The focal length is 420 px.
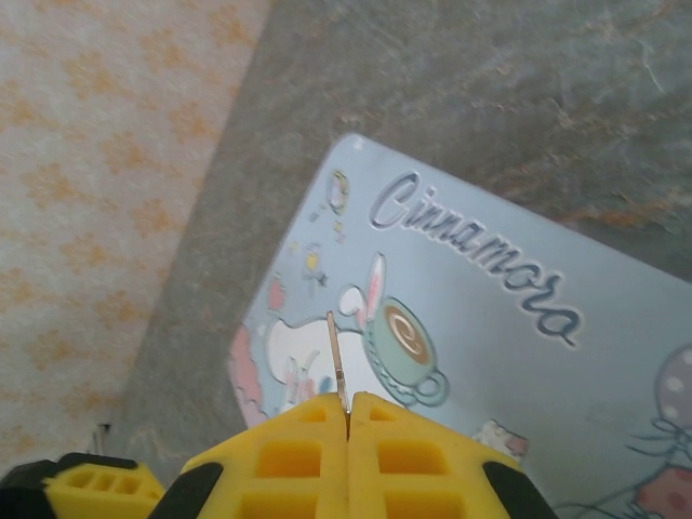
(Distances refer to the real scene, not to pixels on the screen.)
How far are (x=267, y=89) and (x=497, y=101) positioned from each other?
0.32 m

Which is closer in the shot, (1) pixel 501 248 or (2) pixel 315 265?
(1) pixel 501 248

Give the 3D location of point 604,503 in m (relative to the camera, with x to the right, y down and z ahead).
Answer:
(0.047, 0.046, 0.078)

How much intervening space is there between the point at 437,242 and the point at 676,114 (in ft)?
0.37

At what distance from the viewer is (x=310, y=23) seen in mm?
436

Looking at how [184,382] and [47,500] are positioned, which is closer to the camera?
[47,500]

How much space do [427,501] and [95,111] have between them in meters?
0.61

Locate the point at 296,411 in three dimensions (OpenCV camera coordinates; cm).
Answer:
(-1.0, 3.0, 8.1)

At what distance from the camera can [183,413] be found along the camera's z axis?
411 millimetres

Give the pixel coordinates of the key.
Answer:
(337,362)

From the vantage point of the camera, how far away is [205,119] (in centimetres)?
59.6

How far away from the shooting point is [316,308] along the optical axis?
0.16m

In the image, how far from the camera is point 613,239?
0.525 ft

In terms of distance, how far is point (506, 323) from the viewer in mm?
102

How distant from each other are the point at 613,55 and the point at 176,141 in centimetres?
54.0

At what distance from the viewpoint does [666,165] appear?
0.15m

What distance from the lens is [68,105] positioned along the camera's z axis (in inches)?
19.87
